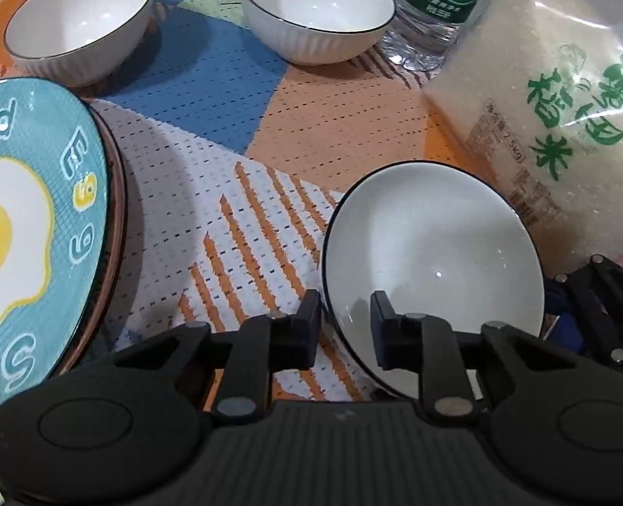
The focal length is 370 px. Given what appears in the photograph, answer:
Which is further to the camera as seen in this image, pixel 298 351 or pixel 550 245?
pixel 550 245

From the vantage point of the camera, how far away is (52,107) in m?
0.168

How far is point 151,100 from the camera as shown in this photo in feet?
0.756

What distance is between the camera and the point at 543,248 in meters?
0.213

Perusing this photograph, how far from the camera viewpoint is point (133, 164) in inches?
8.36

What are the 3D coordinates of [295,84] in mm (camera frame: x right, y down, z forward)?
(-13, -126, 259)

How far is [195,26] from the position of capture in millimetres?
263

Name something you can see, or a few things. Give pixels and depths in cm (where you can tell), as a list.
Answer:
- teal fried-egg plate (6, 235)
- patterned tablecloth (264, 215): 21.9 cm

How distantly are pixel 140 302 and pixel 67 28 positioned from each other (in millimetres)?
232

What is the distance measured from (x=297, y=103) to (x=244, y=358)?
0.708 ft

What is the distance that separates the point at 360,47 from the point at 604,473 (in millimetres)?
265

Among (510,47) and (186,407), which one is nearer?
(186,407)

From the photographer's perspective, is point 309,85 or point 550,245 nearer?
point 550,245

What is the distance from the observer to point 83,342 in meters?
0.139

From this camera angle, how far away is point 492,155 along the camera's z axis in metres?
0.217

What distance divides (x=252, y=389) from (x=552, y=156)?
0.190 meters

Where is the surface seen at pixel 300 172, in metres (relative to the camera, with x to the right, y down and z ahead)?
(-0.007, -0.051, 0.234)

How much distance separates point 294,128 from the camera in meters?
0.245
